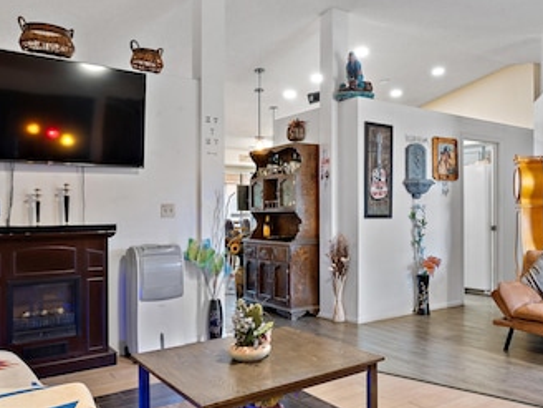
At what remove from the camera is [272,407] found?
2357 mm

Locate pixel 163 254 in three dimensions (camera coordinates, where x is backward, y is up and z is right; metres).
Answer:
(-4.32, -0.42, -0.86)

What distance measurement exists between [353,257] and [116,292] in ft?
7.58

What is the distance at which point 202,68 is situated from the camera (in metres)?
4.65

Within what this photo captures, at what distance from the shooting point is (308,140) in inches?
233

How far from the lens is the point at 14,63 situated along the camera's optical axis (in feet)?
13.1

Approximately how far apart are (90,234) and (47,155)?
66 cm

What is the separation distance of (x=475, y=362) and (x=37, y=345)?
3.25 m

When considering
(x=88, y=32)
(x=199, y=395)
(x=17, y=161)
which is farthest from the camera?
(x=88, y=32)

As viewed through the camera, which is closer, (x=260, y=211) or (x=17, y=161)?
(x=17, y=161)

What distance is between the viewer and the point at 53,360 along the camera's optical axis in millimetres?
3938

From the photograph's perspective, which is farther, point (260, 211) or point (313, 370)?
point (260, 211)

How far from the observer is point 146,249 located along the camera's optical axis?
4306mm

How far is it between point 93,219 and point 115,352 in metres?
1.07

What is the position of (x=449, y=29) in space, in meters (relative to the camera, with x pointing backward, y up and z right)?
(-5.47, 2.03, 2.07)

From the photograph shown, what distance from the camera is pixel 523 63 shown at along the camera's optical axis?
657cm

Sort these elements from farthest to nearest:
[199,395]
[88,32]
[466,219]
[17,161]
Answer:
[466,219] → [88,32] → [17,161] → [199,395]

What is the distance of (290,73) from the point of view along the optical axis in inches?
282

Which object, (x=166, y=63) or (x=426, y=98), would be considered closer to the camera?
(x=166, y=63)

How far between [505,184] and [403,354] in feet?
11.9

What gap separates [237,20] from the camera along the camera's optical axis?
5525 millimetres

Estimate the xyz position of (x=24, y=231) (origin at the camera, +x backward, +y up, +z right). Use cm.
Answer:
(-386, -20, -168)

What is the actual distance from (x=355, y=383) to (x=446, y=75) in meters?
5.42
